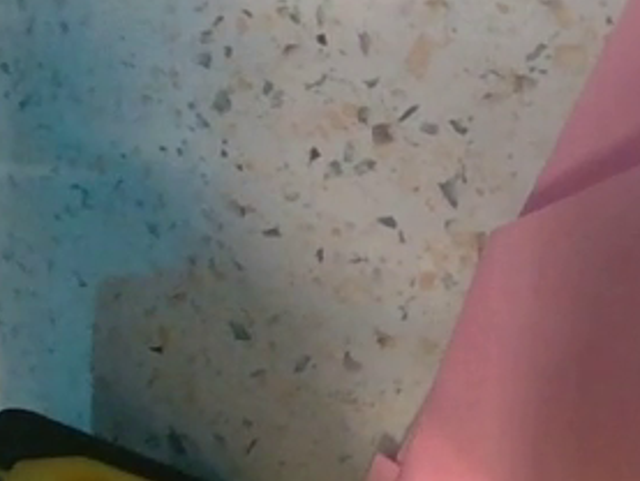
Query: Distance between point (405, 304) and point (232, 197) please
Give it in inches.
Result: 1.3 inches
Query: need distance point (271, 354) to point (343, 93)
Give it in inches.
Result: 1.6 inches
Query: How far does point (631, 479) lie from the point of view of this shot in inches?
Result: 4.2 inches
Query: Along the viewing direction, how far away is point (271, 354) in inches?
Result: 5.5 inches
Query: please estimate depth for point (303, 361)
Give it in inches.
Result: 5.3 inches
